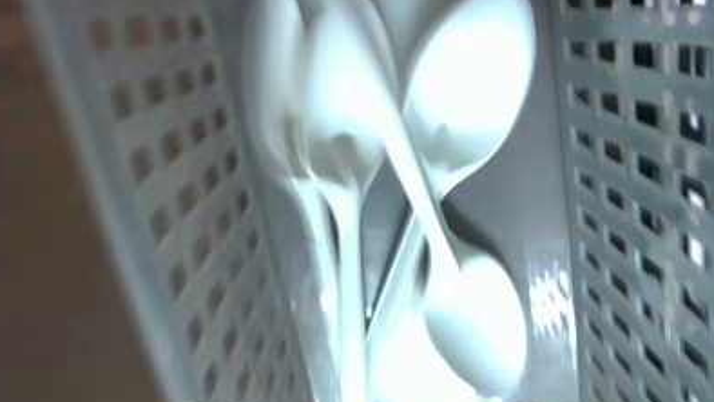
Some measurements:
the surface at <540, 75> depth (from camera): 0.187 m
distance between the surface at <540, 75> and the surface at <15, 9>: 0.168 m
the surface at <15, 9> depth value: 0.189 m
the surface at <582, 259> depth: 0.195 m
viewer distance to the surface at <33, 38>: 0.192 m
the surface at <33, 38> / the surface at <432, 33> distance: 0.128 m
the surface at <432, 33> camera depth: 0.171 m
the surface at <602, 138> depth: 0.163 m
